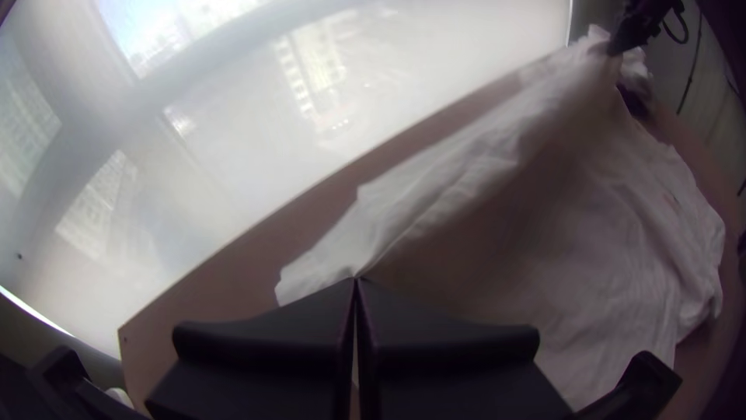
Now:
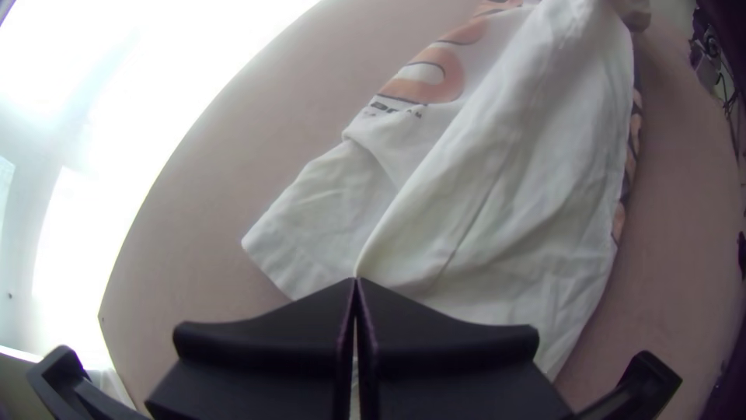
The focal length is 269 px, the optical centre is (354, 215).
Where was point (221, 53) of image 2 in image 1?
[335, 113]
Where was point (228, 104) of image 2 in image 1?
[344, 202]
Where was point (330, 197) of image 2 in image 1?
hidden
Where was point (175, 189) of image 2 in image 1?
[261, 273]
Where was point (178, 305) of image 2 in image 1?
hidden
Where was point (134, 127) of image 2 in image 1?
[216, 157]
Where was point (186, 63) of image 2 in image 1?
[295, 109]
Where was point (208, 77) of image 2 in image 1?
[318, 140]
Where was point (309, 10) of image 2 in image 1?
[446, 112]
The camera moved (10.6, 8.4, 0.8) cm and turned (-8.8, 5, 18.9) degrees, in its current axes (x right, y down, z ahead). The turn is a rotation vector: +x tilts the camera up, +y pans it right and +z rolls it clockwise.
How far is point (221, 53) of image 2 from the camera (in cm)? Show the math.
Same point in image 1: (335, 113)
Lens distortion: too large to triangulate
Depth ≈ 36.0 cm
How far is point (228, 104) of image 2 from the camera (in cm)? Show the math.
Same point in image 1: (344, 202)
Lens distortion: too large to triangulate
Depth ≈ 28.1 cm
